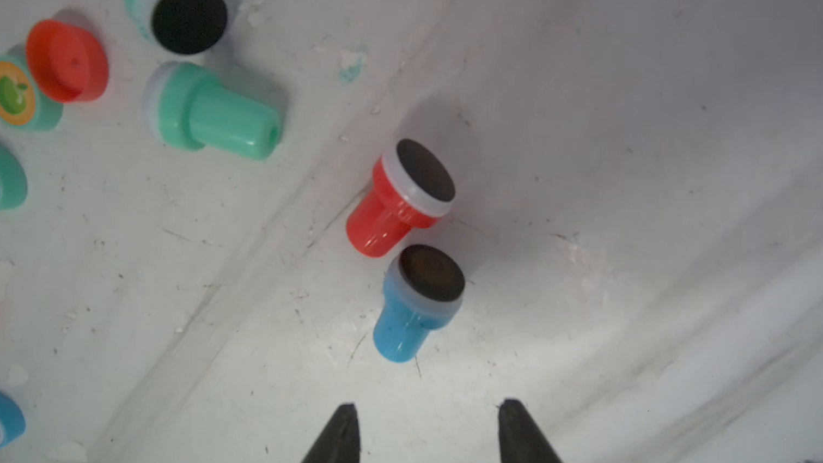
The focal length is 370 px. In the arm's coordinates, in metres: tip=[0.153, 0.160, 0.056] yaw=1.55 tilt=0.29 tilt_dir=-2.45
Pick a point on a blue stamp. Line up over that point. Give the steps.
Blue stamp: at (416, 302)
Spot straight below the gripper: (452, 325)
Gap right in the picture ≈ -0.008 m
Gap up in the picture ≈ 0.021 m
Picture right, in the arm's axes = (cos(yaw), sin(yaw)) = (cos(1.55), sin(1.55)) = (0.021, 1.000)
Picture up, in the arm's axes = (-sin(yaw), cos(yaw)) = (-1.000, 0.021)
Move = gap right * picture right + gap up * picture up = -0.008 * (0.021, 1.000) + 0.021 * (-1.000, 0.021) = (-0.021, -0.008) m
New position = tip + move = (0.153, 0.160) + (-0.021, -0.008) = (0.132, 0.152) m
Length of the move = sqrt((-0.021)^2 + (-0.008)^2) = 0.022 m
Lined up to begin with (within 0.02 m)? 0.022 >= 0.02, so no
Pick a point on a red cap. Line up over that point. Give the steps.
Red cap: at (67, 61)
Spot straight below the gripper: (452, 325)
Gap right in the picture ≈ -0.149 m
Gap up in the picture ≈ 0.089 m
Picture right, in the arm's axes = (cos(yaw), sin(yaw)) = (cos(1.55), sin(1.55)) = (0.021, 1.000)
Picture up, in the arm's axes = (-sin(yaw), cos(yaw)) = (-1.000, 0.021)
Move = gap right * picture right + gap up * picture up = -0.149 * (0.021, 1.000) + 0.089 * (-1.000, 0.021) = (-0.092, -0.147) m
New position = tip + move = (0.153, 0.160) + (-0.092, -0.147) = (0.061, 0.013) m
Length of the move = sqrt((-0.092)^2 + (-0.147)^2) = 0.173 m
Lined up to begin with (within 0.02 m)? 0.173 >= 0.02, so no
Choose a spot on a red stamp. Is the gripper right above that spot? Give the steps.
Red stamp: at (402, 199)
Spot straight below the gripper: (452, 325)
Gap right in the picture ≈ -0.012 m
Gap up in the picture ≈ 0.051 m
Picture right, in the arm's axes = (cos(yaw), sin(yaw)) = (cos(1.55), sin(1.55)) = (0.021, 1.000)
Picture up, in the arm's axes = (-sin(yaw), cos(yaw)) = (-1.000, 0.021)
Move = gap right * picture right + gap up * picture up = -0.012 * (0.021, 1.000) + 0.051 * (-1.000, 0.021) = (-0.051, -0.011) m
New position = tip + move = (0.153, 0.160) + (-0.051, -0.011) = (0.102, 0.149) m
Length of the move = sqrt((-0.051)^2 + (-0.011)^2) = 0.052 m
Lined up (within 0.02 m)? 0.052 >= 0.02, so no
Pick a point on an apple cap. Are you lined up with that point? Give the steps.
Apple cap: at (16, 92)
Spot straight below the gripper: (452, 325)
Gap right in the picture ≈ -0.167 m
Gap up in the picture ≈ 0.079 m
Picture right, in the arm's axes = (cos(yaw), sin(yaw)) = (cos(1.55), sin(1.55)) = (0.021, 1.000)
Picture up, in the arm's axes = (-sin(yaw), cos(yaw)) = (-1.000, 0.021)
Move = gap right * picture right + gap up * picture up = -0.167 * (0.021, 1.000) + 0.079 * (-1.000, 0.021) = (-0.083, -0.165) m
New position = tip + move = (0.153, 0.160) + (-0.083, -0.165) = (0.070, -0.005) m
Length of the move = sqrt((-0.083)^2 + (-0.165)^2) = 0.185 m
Lined up (within 0.02 m)? 0.185 >= 0.02, so no
